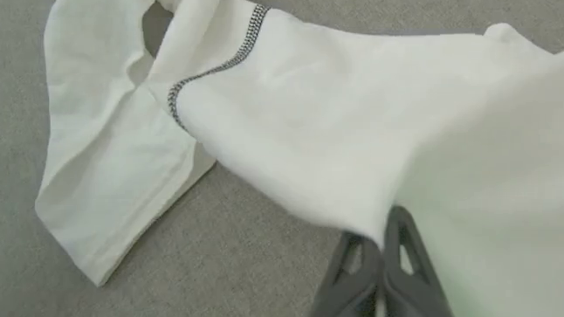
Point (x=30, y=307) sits 10.0 in from the camera.
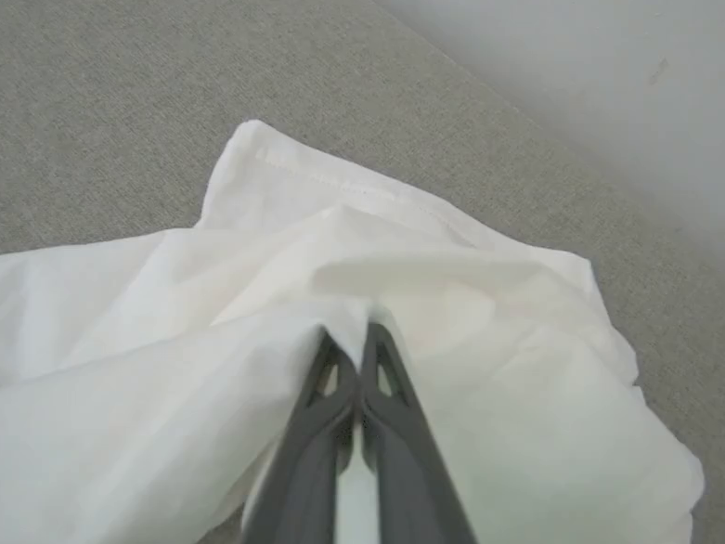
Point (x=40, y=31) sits 9.8 in from the camera.
